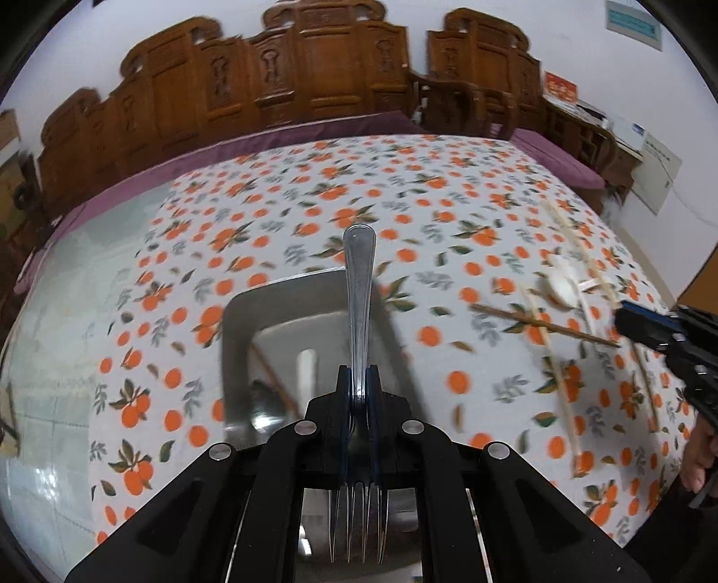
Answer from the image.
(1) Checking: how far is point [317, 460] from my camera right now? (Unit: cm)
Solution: ~7.0 cm
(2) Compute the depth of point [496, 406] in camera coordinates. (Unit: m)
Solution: ~0.197 m
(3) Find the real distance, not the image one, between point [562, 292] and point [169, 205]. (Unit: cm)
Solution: ~62.1 cm
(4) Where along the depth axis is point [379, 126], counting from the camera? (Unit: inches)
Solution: ~34.9 in
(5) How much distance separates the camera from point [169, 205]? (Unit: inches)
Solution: ~15.8 in
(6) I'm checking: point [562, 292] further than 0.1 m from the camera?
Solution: Yes
